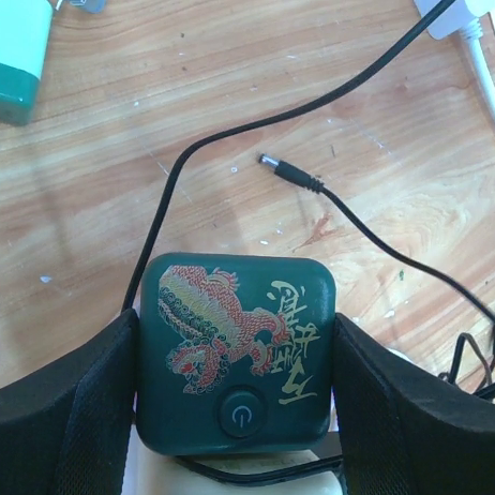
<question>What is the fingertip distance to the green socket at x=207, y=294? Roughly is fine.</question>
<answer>3 centimeters, roughly.</answer>
